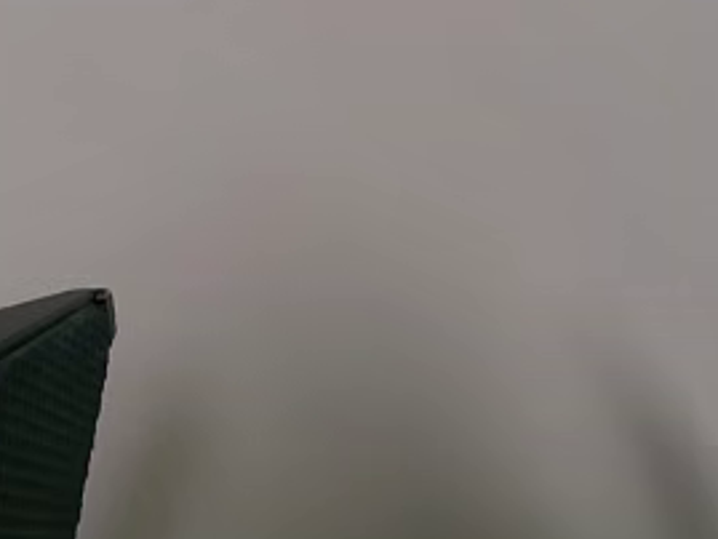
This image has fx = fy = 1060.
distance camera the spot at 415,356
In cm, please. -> 16.5
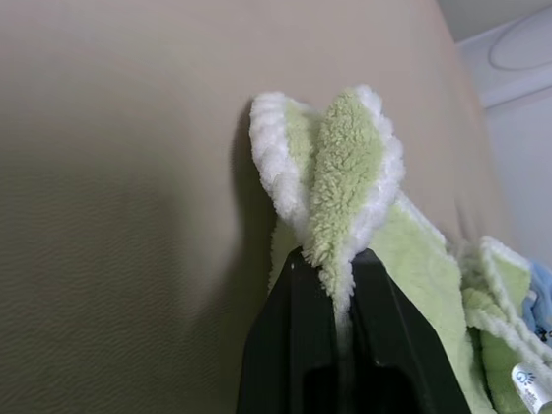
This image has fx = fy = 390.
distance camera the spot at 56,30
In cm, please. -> 8.2
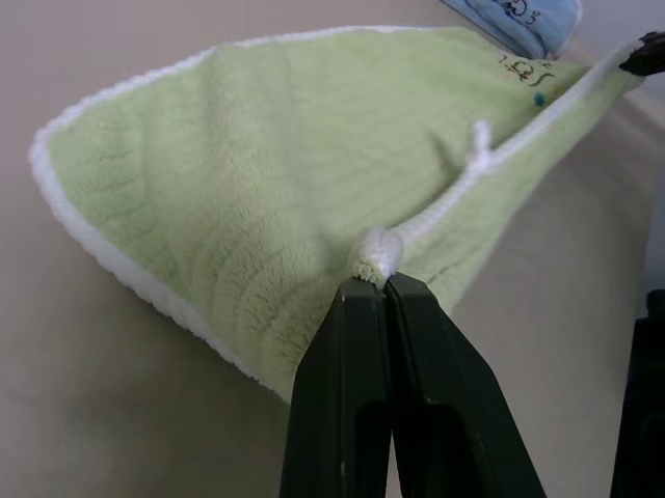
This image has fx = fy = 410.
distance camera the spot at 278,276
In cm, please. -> 10.6
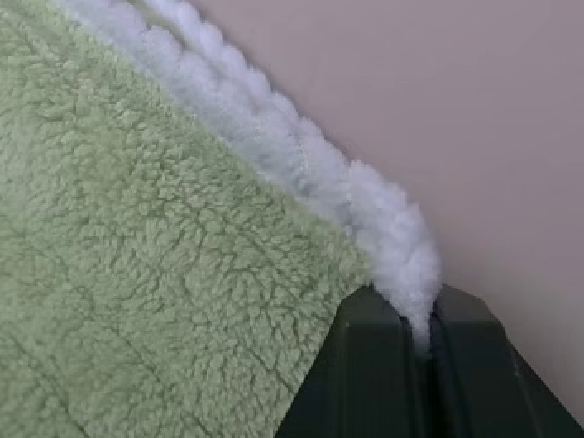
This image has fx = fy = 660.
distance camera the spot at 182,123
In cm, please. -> 10.6
